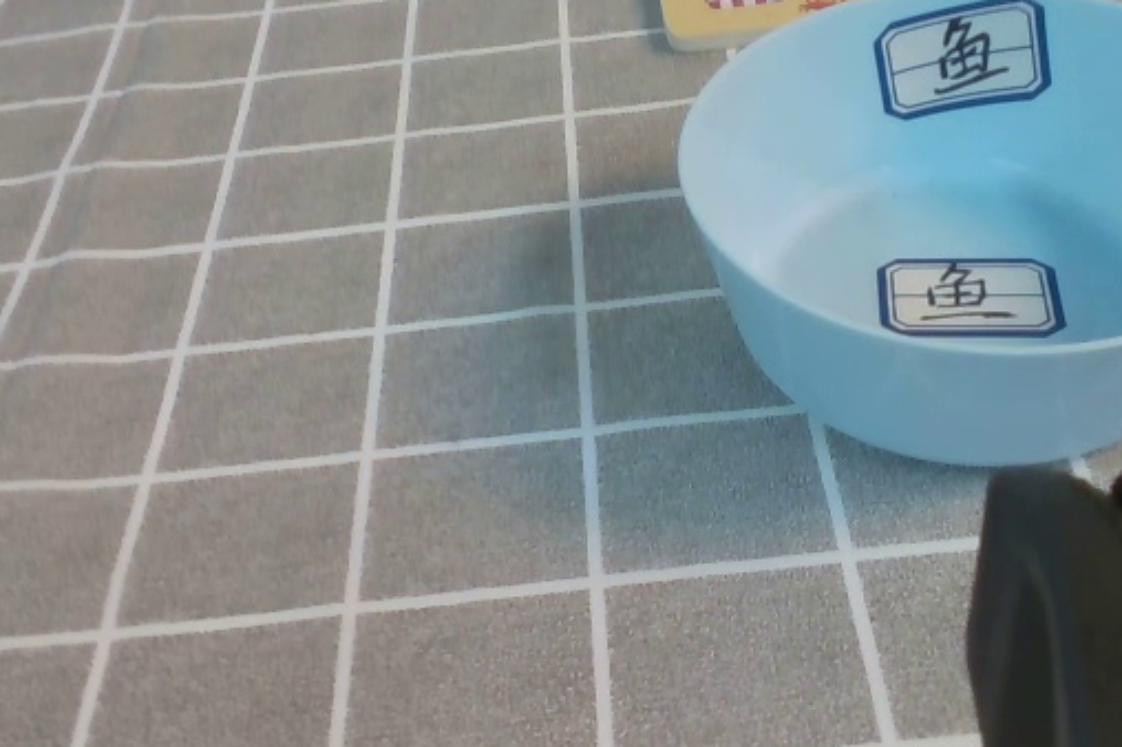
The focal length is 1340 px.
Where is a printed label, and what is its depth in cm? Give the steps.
Location: (968, 56)
Endpoints: (955, 8), (971, 104)
Span in pixels = √((971 − 955)² + (104 − 8)²) = 97 px
Real span ≈ 2.5 cm
Distance = focal length × real span ÷ span in pixels = 1340 × 2.5 ÷ 97 = 34.5 cm
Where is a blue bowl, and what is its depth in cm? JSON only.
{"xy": [992, 213], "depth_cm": 35.1}
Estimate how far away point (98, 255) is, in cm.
39.6
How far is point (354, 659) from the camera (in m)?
0.28
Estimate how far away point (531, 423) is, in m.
0.32
